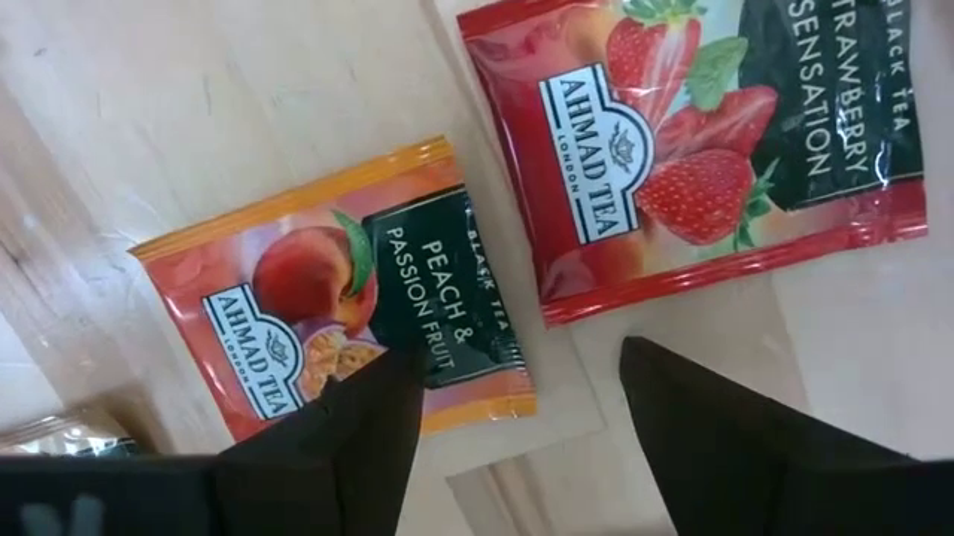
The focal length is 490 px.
(1) For a person standing opposite the camera and facing it, which side of the peach sachet @ 346,317 is the strawberry sachet @ 689,139 on from their point of view, right or left?
Options: right | left
Solution: left
(2) If motion from the peach sachet @ 346,317's position to the strawberry sachet @ 689,139's position continued one more equal step, would it end up to the right or left of the strawberry sachet @ 689,139?
Options: right | left
Solution: right
